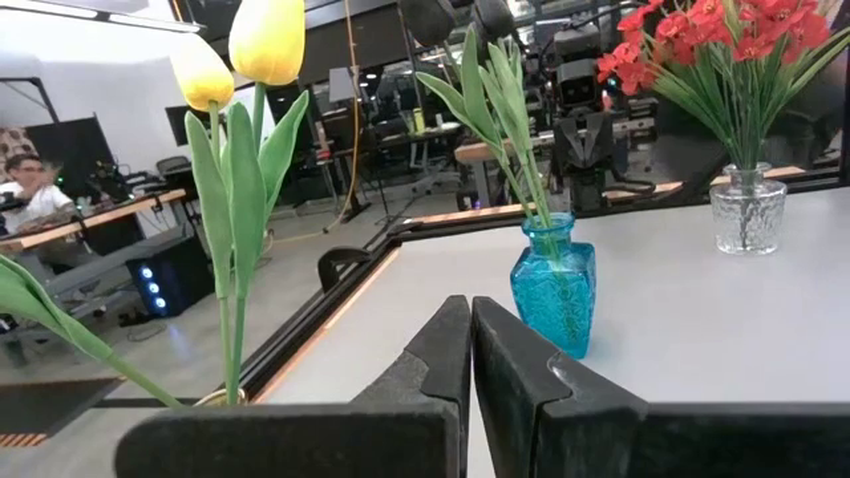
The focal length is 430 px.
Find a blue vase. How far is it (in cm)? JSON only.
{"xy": [553, 274], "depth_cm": 35.6}
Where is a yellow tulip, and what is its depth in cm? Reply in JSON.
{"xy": [267, 32], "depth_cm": 19.0}
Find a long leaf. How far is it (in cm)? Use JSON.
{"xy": [275, 152], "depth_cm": 22.3}
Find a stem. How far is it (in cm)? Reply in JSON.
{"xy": [241, 299], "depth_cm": 22.2}
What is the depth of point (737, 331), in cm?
37.7
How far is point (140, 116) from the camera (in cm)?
403.2
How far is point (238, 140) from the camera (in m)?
0.20
